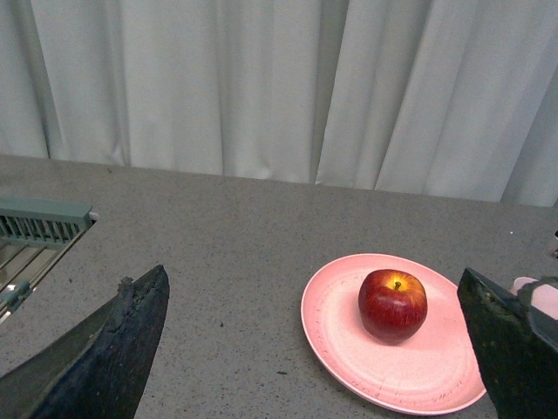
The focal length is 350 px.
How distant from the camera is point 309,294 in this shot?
446mm

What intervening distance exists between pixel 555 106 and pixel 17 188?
40.28 inches

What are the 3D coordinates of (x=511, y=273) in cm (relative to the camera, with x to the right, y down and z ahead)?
(36.6, 9.2, 54.2)

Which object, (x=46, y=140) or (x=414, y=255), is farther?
(x=46, y=140)

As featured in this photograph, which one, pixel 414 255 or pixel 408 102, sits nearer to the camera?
pixel 414 255

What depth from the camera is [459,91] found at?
2.042 feet

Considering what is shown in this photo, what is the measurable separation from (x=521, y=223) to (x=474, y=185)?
0.111 m

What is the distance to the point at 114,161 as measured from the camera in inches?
30.69

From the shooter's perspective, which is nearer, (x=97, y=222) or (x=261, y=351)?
(x=261, y=351)

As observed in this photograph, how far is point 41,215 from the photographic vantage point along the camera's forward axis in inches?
23.30

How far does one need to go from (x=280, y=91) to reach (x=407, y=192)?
1.100ft

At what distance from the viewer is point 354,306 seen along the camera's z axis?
45.6 cm

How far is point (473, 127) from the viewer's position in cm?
65.1

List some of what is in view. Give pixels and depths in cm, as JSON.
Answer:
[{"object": "wide salmon-pink plate", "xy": [330, 327], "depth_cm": 42.5}, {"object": "dark red apple", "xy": [393, 305], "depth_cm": 37.8}, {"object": "grey slatted rack", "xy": [34, 230], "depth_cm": 61.6}]

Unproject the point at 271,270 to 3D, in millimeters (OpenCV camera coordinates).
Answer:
(-10, 82, 515)

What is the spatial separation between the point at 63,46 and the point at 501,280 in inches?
33.52

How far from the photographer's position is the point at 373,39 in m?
0.580

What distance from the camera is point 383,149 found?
696 millimetres
